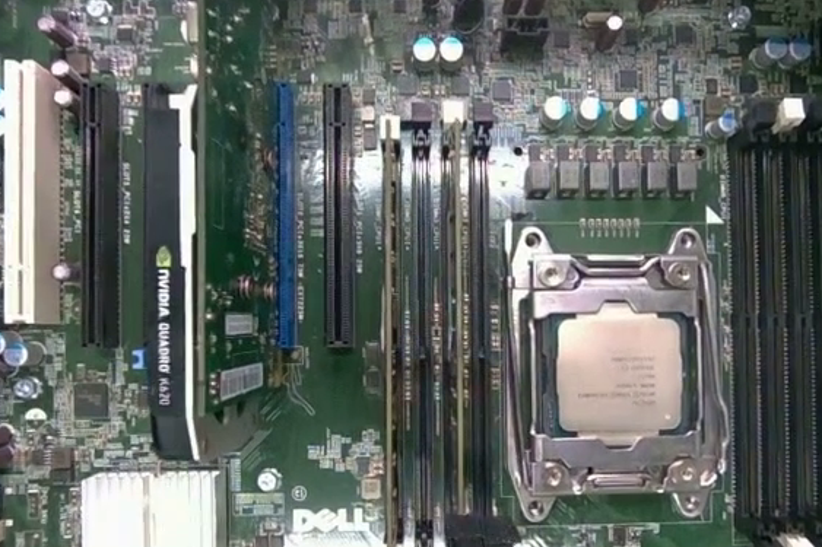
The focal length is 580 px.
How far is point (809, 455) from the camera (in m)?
0.204
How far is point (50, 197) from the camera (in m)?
0.193
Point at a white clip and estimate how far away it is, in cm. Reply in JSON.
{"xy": [453, 111], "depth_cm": 18.7}
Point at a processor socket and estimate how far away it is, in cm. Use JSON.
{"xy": [615, 375], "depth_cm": 19.8}
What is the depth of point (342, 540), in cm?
20.1
